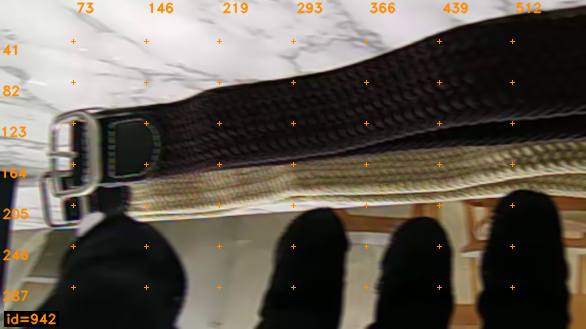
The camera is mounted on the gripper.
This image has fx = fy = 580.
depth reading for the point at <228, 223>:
32.3 inches
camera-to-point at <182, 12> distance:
7.7 inches
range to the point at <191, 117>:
10.5 inches
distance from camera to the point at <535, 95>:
6.6 inches
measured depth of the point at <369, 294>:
26.9 inches
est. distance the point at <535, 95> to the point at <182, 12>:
4.5 inches
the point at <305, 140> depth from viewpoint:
9.1 inches
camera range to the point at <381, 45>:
8.1 inches
